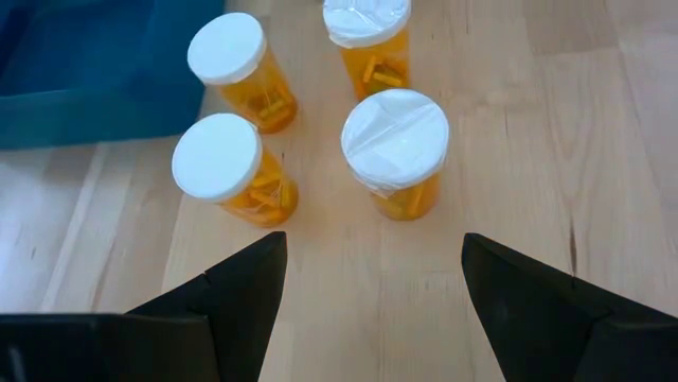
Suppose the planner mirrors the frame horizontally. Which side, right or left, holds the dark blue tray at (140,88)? right
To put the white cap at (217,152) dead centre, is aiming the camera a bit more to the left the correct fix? yes
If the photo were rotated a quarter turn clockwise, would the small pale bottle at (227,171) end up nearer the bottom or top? top
